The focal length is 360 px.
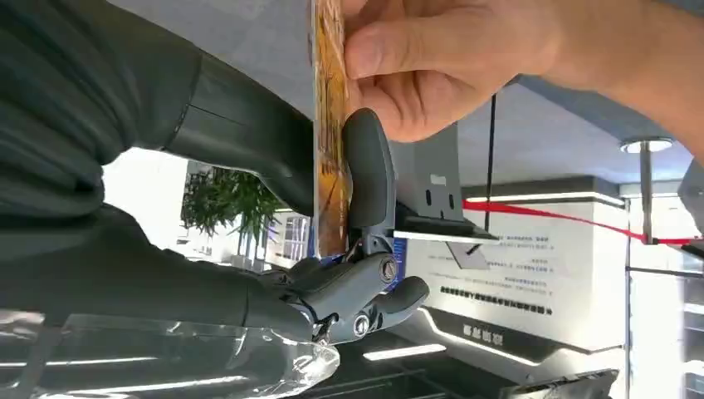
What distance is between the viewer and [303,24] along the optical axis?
1851 mm

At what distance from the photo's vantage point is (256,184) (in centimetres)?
285.2
